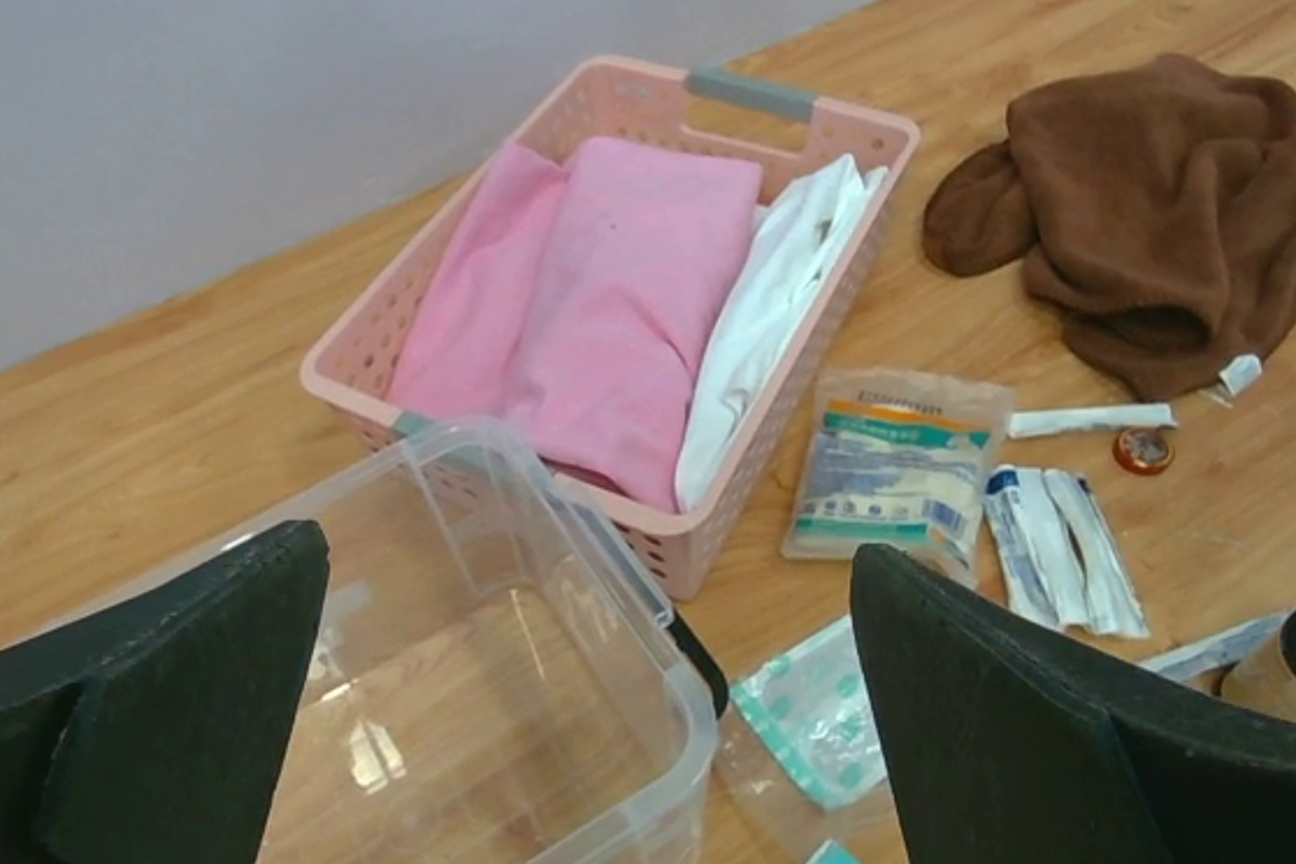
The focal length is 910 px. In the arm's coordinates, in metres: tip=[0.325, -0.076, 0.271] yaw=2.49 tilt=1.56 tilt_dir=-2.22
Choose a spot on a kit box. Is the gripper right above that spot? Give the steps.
Kit box: pixel (435, 688)
Going straight down, the gripper lands at: (651, 813)
Offset right in the picture ≈ -0.105 m
Offset up in the picture ≈ 0.091 m
Picture right, in the arm's axes = (cos(yaw), sin(yaw)) = (cos(2.49), sin(2.49)) = (-0.795, 0.606)
Picture up, in the arm's axes = (-sin(yaw), cos(yaw)) = (-0.606, -0.795)
Move = offset right · picture right + offset up · picture up = -0.105 · (-0.795, 0.606) + 0.091 · (-0.606, -0.795) = (0.028, -0.136) m
New position = tip + move = (0.325, -0.076) + (0.028, -0.136) = (0.353, -0.212) m
Distance to move = √(0.028² + (-0.136)²) = 0.139 m
Lined up (within 0.02 m)? 0.139 ≥ 0.02, so no
